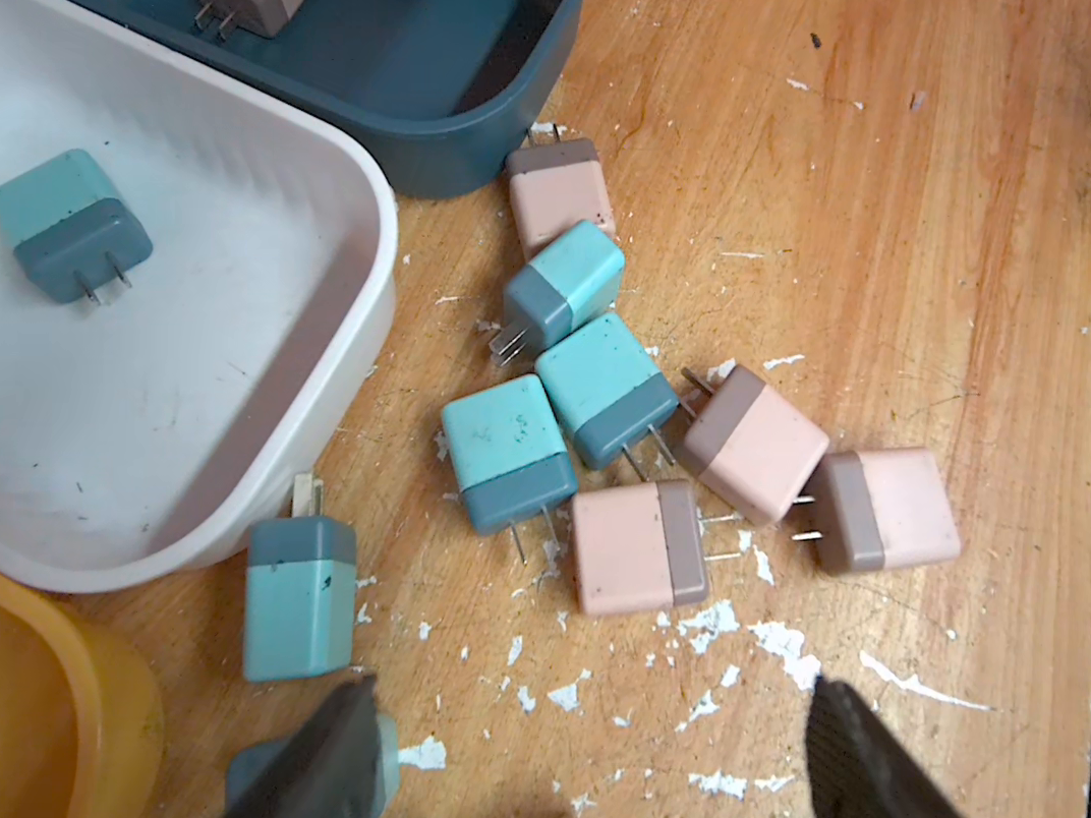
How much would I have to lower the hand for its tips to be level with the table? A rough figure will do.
The tips are 17 centimetres up.

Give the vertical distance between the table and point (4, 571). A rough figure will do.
Its height is 6 centimetres.

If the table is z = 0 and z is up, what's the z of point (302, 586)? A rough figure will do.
It's 4 centimetres up.

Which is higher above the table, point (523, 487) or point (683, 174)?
It's point (523, 487).

